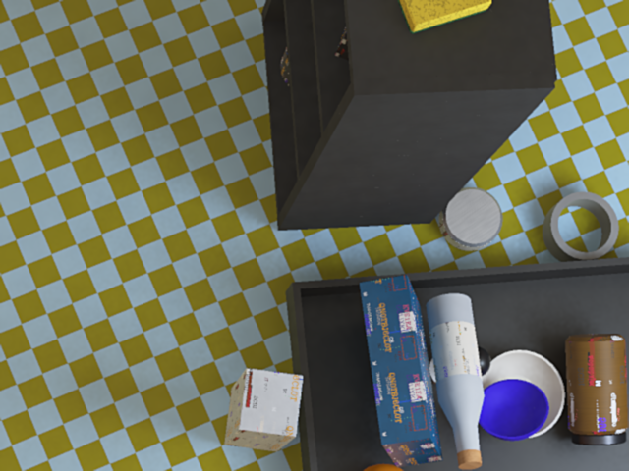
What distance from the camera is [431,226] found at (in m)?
2.67

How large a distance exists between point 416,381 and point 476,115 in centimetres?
44.1

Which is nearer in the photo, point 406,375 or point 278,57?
point 406,375

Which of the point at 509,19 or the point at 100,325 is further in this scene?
the point at 100,325

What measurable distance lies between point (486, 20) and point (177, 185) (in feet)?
2.42

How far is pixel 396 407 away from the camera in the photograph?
2396mm

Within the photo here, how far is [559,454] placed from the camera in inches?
103.34

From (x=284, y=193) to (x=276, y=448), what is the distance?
353 mm

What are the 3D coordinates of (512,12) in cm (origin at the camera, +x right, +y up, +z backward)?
(20.9, 23.6, -202.0)

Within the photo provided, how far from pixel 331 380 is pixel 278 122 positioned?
1.197ft

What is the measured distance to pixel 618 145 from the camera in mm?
2731

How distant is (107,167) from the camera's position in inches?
103.32

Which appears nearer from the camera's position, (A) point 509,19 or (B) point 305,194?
(A) point 509,19

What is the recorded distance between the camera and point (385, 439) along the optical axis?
238.7 cm

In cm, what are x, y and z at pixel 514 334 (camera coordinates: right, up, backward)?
(27.7, -13.7, -265.1)

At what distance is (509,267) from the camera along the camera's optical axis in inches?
102.15

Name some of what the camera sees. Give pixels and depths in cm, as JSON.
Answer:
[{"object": "bowl", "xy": [513, 409], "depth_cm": 258.5}, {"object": "box", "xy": [263, 410], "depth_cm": 238.1}]

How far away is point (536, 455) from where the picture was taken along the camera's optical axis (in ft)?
8.60
